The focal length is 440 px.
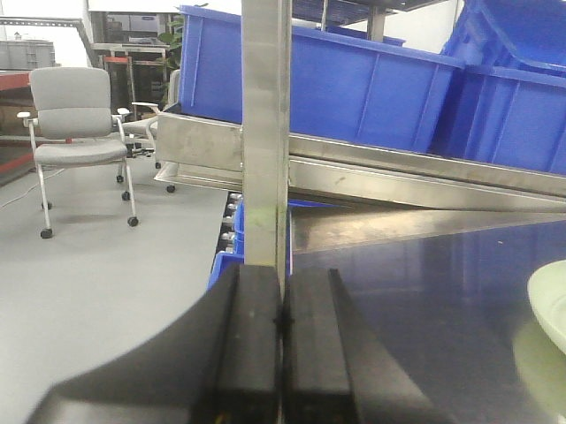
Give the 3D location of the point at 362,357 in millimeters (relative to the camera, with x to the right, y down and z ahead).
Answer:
(16, 30, 79)

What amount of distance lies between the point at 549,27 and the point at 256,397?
3.583 feet

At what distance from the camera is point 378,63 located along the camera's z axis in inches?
28.11

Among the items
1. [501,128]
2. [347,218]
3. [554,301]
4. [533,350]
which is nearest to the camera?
[533,350]

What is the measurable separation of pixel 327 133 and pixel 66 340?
1.337 meters

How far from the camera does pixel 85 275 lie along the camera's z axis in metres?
2.026

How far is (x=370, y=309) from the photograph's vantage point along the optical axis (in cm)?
38.3

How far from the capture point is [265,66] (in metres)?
0.555

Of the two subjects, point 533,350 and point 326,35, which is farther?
point 326,35

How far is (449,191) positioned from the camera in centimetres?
64.7

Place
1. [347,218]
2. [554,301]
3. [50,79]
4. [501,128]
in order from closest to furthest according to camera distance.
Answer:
[554,301] → [347,218] → [501,128] → [50,79]

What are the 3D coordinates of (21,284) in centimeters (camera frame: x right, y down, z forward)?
(-108.9, 40.1, 190.7)

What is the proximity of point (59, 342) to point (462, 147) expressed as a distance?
1489 millimetres

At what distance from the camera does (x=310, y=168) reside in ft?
2.032

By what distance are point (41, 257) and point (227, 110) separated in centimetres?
187.2

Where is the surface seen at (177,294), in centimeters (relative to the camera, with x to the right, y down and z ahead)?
(-41.2, 44.2, 188.8)

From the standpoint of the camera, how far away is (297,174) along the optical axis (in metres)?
0.622

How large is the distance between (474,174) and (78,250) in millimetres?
2104

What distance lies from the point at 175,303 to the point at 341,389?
6.085 feet

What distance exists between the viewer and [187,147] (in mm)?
636

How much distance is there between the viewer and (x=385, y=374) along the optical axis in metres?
0.073

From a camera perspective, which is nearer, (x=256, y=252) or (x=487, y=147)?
(x=256, y=252)

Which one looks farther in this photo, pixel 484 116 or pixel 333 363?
pixel 484 116
